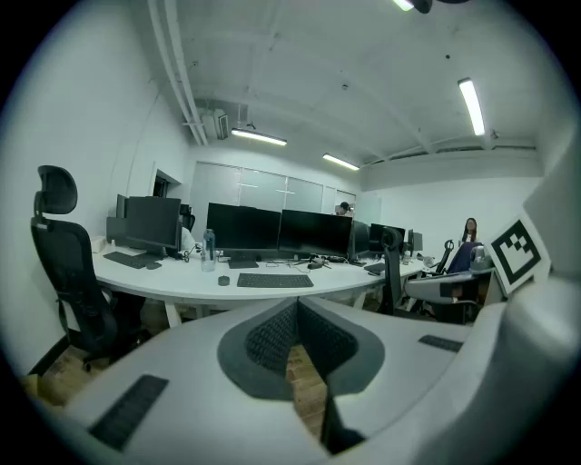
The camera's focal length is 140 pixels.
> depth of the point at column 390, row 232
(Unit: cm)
82.3 centimeters.
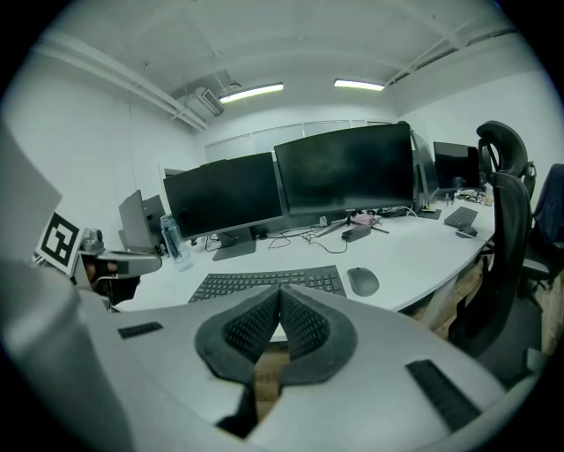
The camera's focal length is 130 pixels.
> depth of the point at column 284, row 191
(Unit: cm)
65.7 centimeters.
